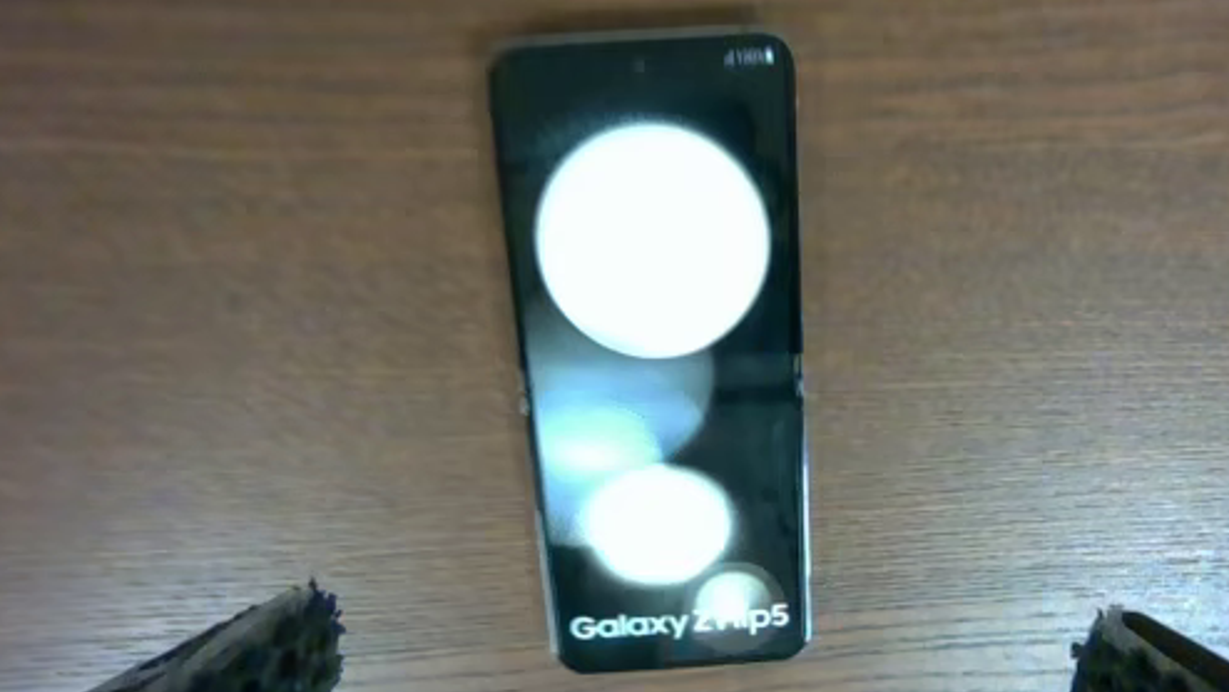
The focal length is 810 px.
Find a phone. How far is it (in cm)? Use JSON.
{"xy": [643, 115], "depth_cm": 18.9}
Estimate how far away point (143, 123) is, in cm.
19.3
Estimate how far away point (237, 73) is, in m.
0.191
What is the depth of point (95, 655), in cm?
22.5
